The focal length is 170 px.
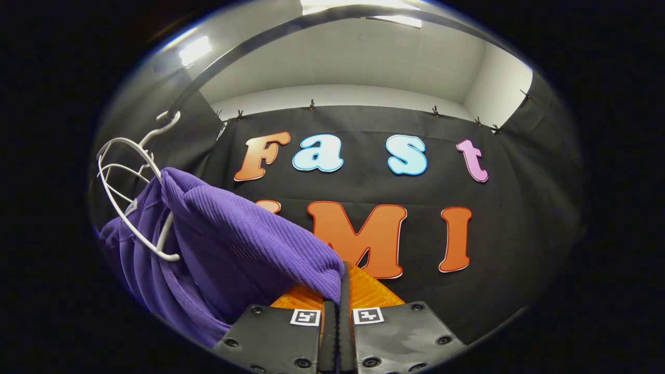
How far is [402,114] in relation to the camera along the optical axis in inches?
18.70

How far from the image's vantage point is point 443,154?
1.353ft

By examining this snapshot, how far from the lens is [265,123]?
0.52 meters

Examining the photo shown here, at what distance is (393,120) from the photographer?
47.0 centimetres

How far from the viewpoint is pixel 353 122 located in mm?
477

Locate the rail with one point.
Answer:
(311,18)

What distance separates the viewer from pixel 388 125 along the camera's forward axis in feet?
1.52

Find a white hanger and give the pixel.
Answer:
(117, 192)

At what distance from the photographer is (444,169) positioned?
0.39m

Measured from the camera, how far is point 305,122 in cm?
49.7
